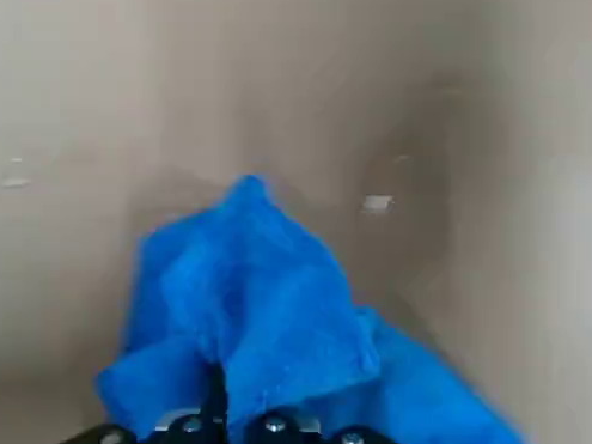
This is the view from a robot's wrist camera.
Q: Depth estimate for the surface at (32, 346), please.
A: 0.147 metres
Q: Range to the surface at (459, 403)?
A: 0.168 metres
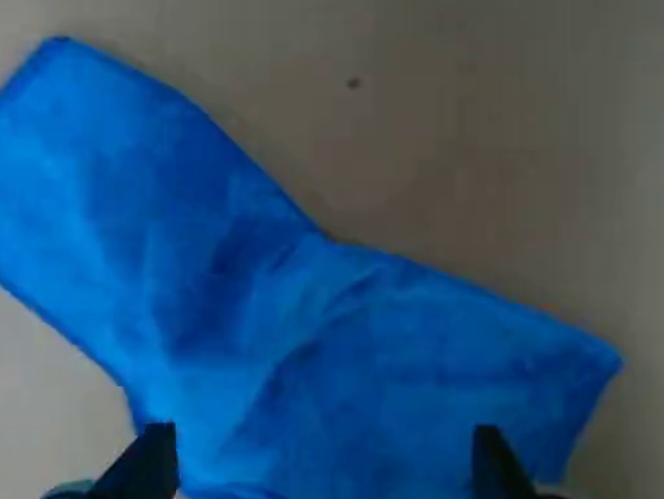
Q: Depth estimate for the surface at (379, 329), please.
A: 0.197 metres
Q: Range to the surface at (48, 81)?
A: 0.171 metres
